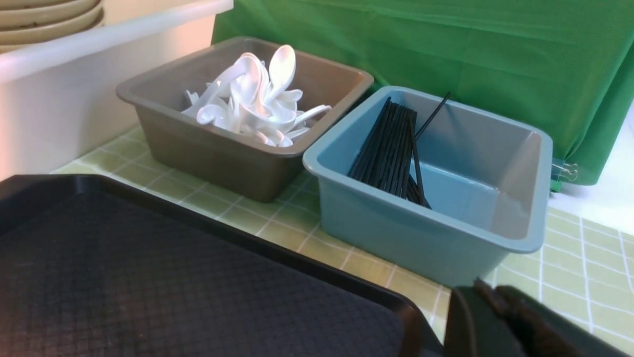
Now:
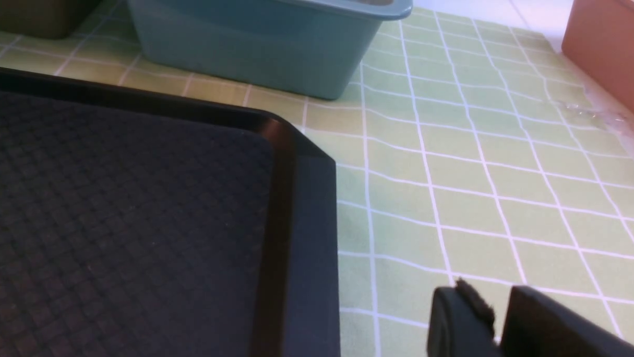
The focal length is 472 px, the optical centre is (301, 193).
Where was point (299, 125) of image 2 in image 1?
[430, 313]
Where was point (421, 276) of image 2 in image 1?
out of view
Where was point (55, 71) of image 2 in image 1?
[258, 230]
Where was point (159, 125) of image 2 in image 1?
[322, 289]
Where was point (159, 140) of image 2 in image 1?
[319, 302]
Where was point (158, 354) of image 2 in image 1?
out of view
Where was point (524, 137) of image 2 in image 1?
out of view
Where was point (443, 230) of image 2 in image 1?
out of view
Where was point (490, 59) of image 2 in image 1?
[628, 279]
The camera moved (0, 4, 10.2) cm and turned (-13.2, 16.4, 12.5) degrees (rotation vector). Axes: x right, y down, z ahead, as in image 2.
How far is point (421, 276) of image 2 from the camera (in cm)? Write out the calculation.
In image 1: out of view, so can't triangulate
Depth ≈ 25.9 cm
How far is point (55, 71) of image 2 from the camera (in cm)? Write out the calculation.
In image 1: (258, 230)
Lens distortion: small
Without the rotation = (258, 230) rotated by (13.2, -16.4, -12.5) degrees = (111, 144)
Shift in y = 144 − 71 = 73 px
Pixels from centre = 144 − 193 = -49 px
Depth = (focal length × move down − pixels from centre × move ahead) ÷ shift = (472 × 4 − (-49) × 10.2) ÷ 73 = (1888 − (-499.8)) ÷ 73 = 2387.8 ÷ 73 = 32.7 cm
